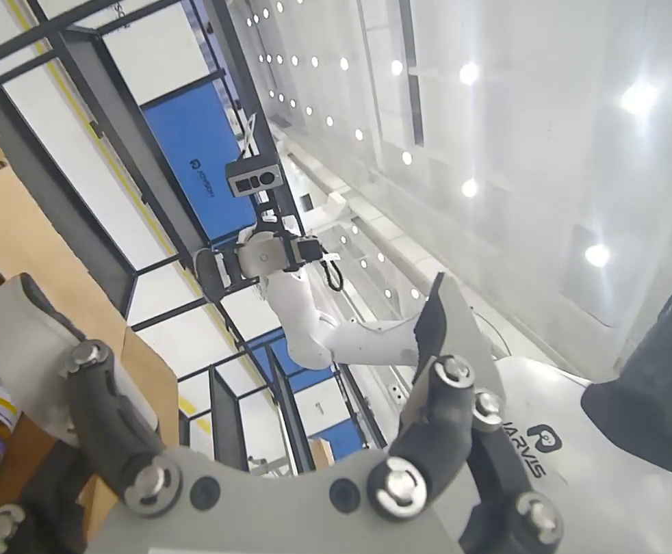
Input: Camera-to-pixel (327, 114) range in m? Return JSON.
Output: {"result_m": 6.61}
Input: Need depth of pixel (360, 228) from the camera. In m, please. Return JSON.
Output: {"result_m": 6.87}
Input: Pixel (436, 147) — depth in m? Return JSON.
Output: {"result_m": 5.31}
